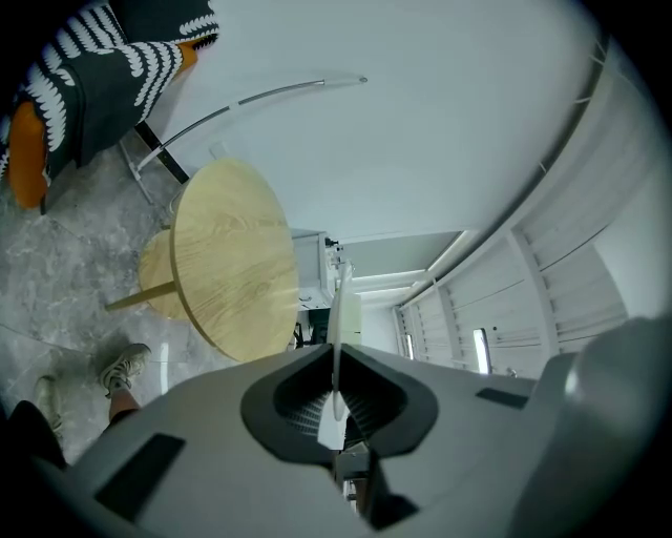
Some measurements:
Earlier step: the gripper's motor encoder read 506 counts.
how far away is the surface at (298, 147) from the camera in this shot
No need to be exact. 0.7 m.
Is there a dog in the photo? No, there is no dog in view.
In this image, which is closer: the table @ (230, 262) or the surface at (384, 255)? The table @ (230, 262).
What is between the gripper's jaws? A thin white object seen edge-on is between the jaws.
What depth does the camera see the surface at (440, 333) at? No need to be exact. 2.9 m.
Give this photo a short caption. Wide-angle gripper view of a living space
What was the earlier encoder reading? 506 counts
